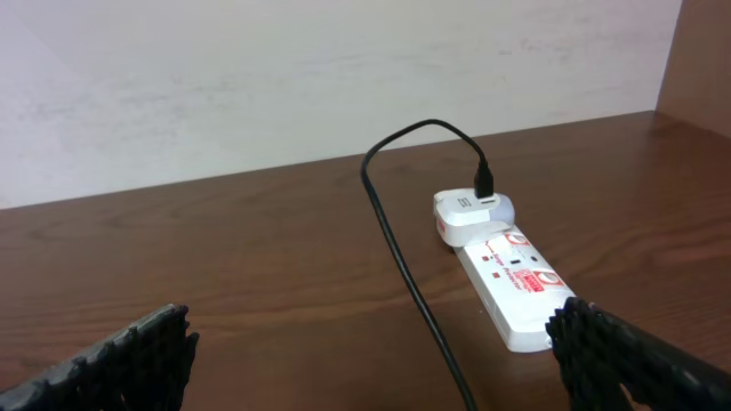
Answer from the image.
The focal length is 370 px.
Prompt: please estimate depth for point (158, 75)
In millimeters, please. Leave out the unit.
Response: 534

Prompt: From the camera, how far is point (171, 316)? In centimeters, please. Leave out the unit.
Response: 8.9

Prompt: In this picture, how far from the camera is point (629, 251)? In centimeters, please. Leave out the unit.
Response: 34.4

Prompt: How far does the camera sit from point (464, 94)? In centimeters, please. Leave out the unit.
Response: 59.8

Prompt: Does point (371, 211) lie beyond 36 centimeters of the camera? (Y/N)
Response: Y

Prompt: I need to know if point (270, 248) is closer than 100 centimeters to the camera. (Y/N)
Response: Y

